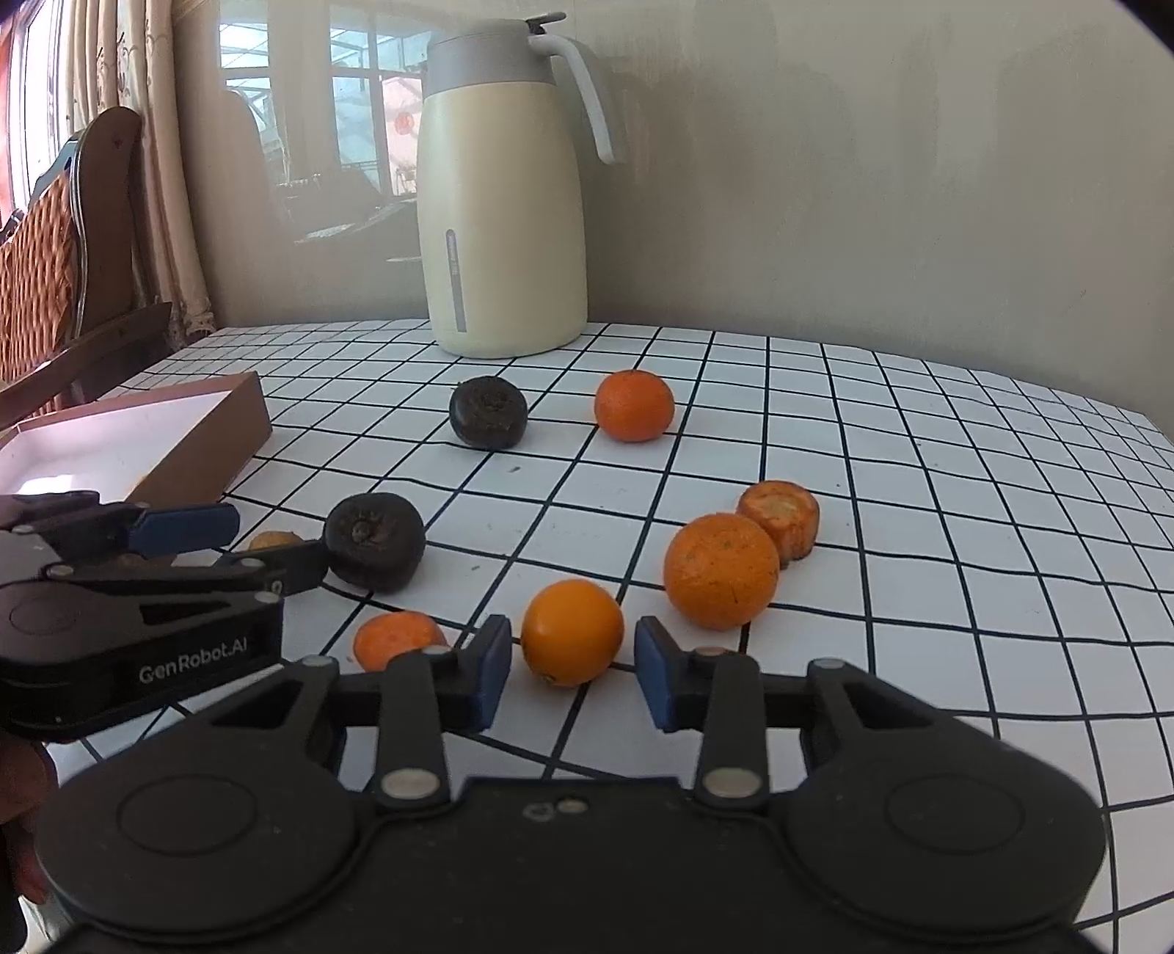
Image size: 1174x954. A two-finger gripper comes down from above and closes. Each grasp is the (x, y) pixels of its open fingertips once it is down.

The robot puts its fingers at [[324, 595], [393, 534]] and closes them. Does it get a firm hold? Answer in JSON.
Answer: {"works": false, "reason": "finger_hits_object"}

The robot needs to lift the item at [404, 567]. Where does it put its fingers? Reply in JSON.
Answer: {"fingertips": [[299, 571], [445, 553]]}

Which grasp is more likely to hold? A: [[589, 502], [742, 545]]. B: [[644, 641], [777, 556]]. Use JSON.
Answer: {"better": "B", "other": "slips"}

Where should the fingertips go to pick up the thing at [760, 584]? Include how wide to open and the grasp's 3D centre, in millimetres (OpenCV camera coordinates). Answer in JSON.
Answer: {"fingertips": [[629, 569], [806, 630]], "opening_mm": 67, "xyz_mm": [48, 35, 183]}

